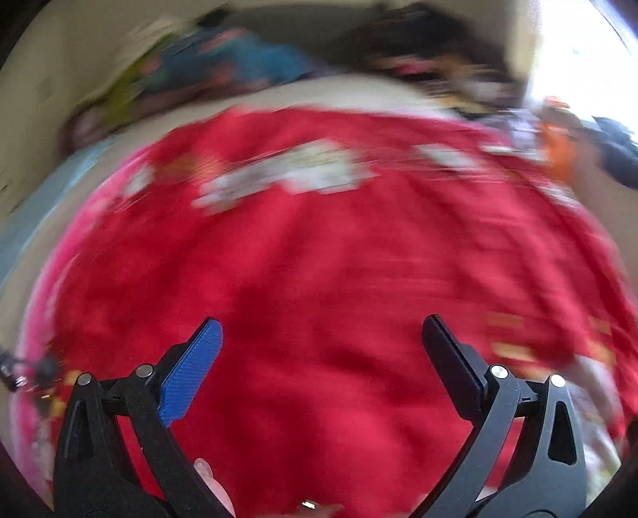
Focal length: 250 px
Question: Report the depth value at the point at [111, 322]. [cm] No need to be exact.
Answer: About 17 centimetres from the camera.

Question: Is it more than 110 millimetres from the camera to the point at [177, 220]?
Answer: yes

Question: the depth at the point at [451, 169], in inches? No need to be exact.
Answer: Maybe 13 inches.

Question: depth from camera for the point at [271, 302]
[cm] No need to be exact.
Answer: The depth is 19 centimetres.

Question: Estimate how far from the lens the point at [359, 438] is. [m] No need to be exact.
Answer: Close to 0.12 metres.

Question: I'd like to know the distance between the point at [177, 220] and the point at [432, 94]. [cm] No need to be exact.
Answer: Just about 154 centimetres.

